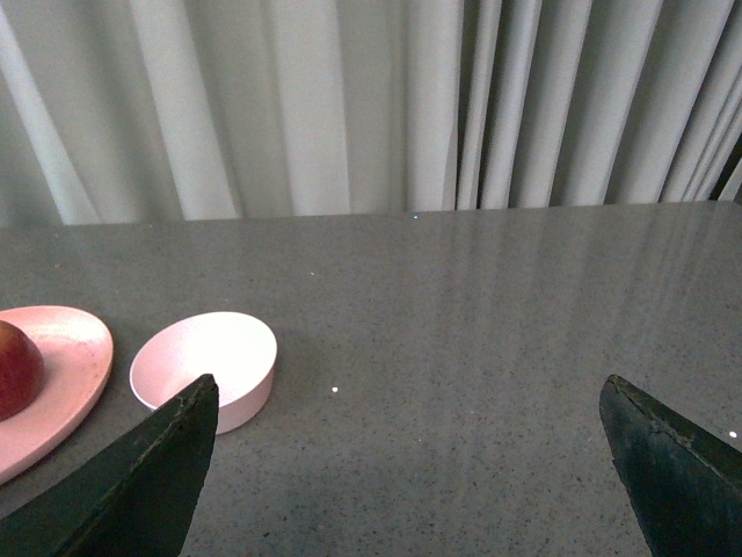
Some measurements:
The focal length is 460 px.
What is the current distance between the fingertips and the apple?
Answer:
40.9 centimetres
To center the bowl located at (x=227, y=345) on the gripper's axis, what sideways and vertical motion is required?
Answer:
Left: 14.5 centimetres and down: 19.9 centimetres
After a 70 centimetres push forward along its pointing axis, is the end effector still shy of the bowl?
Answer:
No
